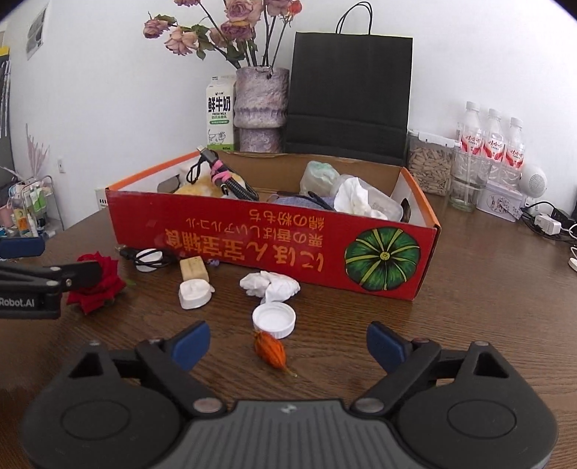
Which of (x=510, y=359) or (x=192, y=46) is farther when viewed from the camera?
(x=192, y=46)

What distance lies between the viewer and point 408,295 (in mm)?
217

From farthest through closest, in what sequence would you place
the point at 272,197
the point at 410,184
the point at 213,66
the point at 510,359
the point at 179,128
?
the point at 179,128, the point at 213,66, the point at 272,197, the point at 410,184, the point at 510,359

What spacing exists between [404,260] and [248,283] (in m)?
0.122

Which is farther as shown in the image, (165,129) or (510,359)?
(165,129)

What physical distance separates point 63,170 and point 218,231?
1.558m

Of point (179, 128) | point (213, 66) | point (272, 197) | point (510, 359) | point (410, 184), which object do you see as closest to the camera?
point (510, 359)

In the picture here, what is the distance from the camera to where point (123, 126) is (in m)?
0.880

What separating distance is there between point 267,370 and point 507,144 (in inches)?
26.92

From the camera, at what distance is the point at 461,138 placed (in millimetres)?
502

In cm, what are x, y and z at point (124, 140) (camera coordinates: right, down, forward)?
(-64.1, -38.6, 90.3)

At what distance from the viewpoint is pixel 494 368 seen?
0.063 meters

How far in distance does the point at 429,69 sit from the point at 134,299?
714mm

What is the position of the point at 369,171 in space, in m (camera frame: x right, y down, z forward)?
(0.122, -0.096, 0.398)

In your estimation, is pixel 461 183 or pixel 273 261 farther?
pixel 461 183

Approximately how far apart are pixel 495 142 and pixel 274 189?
0.515m

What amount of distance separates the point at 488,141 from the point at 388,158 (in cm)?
26.2

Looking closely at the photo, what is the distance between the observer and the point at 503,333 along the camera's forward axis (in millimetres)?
177

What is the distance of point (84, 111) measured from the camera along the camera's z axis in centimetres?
91.9

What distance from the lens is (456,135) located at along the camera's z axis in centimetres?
52.7

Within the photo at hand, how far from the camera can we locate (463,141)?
0.500 m

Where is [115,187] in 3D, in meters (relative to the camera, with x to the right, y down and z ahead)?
(-0.198, -0.058, 0.268)

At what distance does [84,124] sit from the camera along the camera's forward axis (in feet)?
3.114
